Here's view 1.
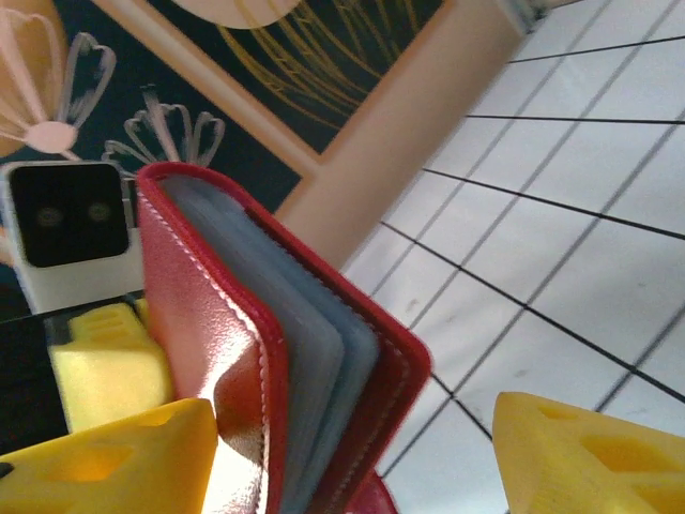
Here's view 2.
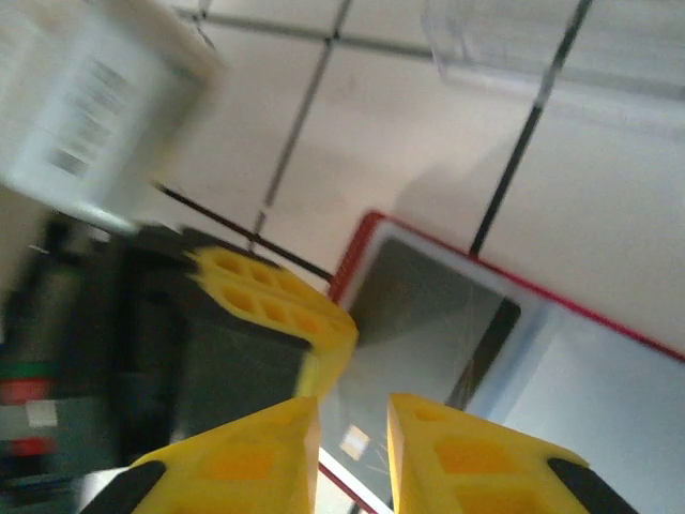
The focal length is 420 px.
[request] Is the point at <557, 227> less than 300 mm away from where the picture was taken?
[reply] Yes
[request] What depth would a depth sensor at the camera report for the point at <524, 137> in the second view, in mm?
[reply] 149 mm
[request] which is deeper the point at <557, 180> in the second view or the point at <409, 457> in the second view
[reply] The point at <557, 180> in the second view
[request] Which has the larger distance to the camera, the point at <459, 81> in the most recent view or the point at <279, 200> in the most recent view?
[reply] The point at <279, 200> in the most recent view
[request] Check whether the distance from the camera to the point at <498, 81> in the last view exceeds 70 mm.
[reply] Yes
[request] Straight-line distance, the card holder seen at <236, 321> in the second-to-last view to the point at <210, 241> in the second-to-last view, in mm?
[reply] 22 mm
